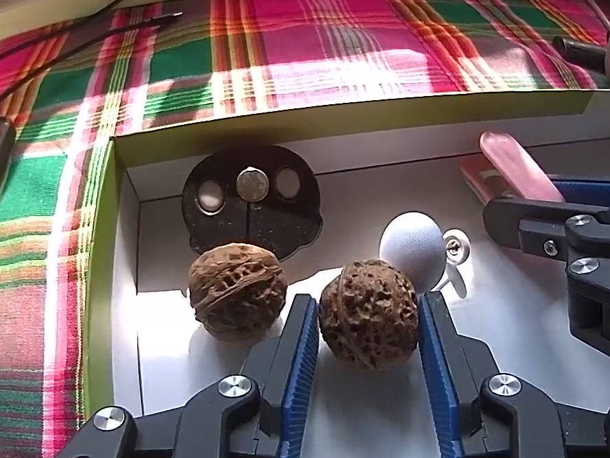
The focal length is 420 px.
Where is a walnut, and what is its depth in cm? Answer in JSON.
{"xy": [369, 308], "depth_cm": 10.8}
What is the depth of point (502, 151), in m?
0.153
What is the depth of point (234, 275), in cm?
11.2
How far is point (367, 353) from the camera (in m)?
0.108
